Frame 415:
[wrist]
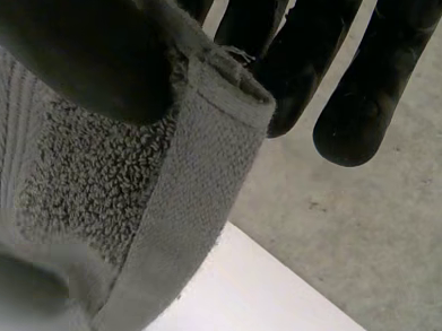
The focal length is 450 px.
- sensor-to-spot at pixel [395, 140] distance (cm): 64
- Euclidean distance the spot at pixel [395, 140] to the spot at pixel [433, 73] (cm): 10
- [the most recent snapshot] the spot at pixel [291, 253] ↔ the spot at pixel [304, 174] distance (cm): 13
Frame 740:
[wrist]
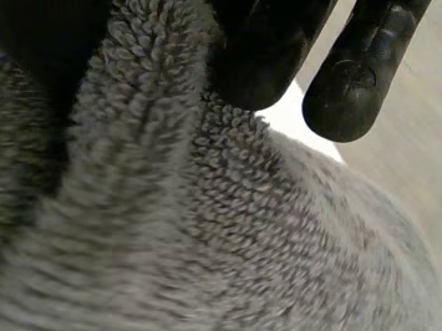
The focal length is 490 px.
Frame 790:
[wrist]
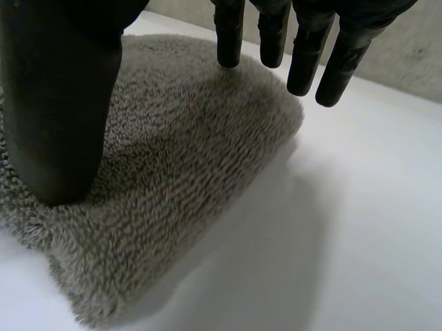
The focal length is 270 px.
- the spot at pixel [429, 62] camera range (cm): 51
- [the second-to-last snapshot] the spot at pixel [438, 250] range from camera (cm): 63
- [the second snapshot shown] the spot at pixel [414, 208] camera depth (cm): 65
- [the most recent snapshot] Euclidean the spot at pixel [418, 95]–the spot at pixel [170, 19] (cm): 67
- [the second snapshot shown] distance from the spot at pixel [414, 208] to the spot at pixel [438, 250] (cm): 6
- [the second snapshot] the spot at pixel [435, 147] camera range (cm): 65
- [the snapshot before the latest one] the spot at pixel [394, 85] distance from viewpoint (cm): 69
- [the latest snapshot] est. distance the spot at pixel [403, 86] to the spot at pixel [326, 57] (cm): 17
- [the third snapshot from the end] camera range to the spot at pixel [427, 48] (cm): 61
